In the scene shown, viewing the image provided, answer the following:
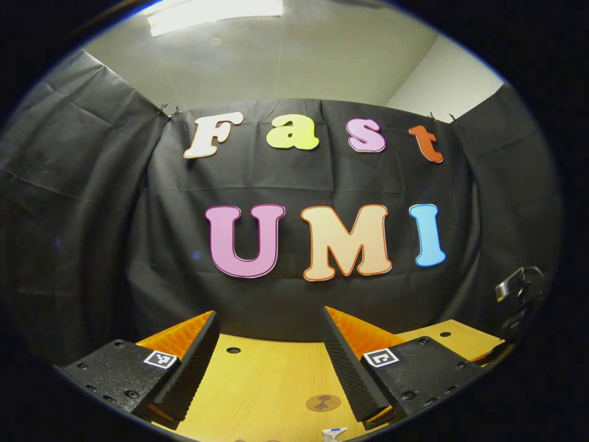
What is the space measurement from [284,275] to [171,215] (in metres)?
0.551

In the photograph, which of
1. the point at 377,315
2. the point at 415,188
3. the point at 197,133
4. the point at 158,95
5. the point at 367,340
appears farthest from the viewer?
the point at 158,95

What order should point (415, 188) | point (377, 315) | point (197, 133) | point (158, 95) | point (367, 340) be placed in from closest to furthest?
point (367, 340), point (377, 315), point (415, 188), point (197, 133), point (158, 95)

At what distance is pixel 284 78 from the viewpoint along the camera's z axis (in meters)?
1.698

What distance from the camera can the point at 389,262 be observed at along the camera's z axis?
0.668 m

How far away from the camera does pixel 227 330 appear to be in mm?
644

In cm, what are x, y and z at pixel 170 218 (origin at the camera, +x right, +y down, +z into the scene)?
(-52.2, -1.6, 71.5)

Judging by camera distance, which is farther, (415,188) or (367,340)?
(415,188)

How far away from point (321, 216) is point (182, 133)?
92.3 cm

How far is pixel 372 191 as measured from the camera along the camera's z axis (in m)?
0.734

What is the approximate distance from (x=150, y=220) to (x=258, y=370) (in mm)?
796

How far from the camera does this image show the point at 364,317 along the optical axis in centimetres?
63.6

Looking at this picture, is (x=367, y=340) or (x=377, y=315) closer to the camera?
(x=367, y=340)

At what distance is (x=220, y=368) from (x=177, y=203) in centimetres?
75.1

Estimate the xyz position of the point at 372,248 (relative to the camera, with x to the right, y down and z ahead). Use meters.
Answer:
(0.291, 0.112, 0.680)

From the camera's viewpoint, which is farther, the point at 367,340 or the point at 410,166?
the point at 410,166

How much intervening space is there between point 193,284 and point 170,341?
27.44 inches

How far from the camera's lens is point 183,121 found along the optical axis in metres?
0.922

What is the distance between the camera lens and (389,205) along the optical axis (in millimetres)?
714

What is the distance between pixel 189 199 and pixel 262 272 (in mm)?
465

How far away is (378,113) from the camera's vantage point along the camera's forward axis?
888 mm

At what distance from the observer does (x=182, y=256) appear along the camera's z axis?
0.683 meters

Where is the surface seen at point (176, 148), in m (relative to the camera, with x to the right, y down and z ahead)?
(-0.612, -0.444, 0.839)
